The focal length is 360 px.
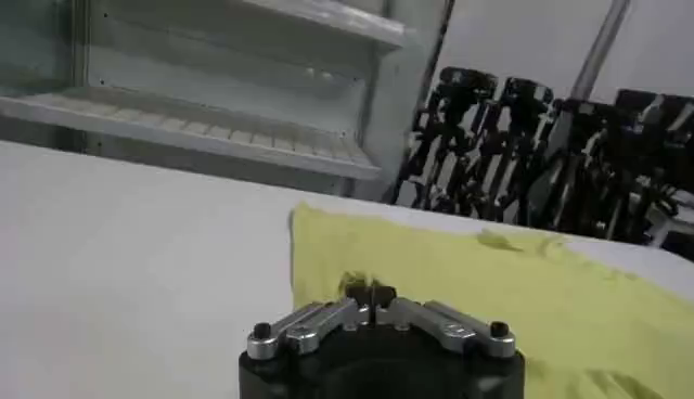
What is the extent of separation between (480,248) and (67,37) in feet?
4.113

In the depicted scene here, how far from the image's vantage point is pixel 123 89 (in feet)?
3.709

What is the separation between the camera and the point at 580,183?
4.467ft

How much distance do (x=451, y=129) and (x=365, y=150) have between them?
27.8 cm

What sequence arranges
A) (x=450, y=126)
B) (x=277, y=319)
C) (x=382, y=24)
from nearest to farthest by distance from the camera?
(x=277, y=319), (x=382, y=24), (x=450, y=126)

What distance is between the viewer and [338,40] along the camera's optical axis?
3.962ft

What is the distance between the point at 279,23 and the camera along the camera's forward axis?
3.800ft

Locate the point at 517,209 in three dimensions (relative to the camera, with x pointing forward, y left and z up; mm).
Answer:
(1422, -676, -23)

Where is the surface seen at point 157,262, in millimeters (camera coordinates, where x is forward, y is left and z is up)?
(287, 153, -47)

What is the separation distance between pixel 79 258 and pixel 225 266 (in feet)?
0.345

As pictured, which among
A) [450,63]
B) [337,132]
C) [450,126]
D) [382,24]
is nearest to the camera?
[382,24]

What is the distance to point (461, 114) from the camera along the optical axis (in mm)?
1118

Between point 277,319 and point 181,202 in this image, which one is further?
point 181,202

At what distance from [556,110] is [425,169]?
62.9 cm

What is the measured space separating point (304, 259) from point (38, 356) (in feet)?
0.648

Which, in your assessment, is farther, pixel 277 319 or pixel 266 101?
pixel 266 101

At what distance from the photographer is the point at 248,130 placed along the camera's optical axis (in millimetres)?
1058

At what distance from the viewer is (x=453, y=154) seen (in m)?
1.107

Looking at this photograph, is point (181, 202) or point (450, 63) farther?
point (450, 63)

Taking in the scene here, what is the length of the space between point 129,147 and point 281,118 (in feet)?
1.670

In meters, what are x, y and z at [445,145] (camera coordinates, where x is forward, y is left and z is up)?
(1.137, -0.308, 0.185)

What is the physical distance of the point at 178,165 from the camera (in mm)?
1233

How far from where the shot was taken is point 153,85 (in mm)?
1149
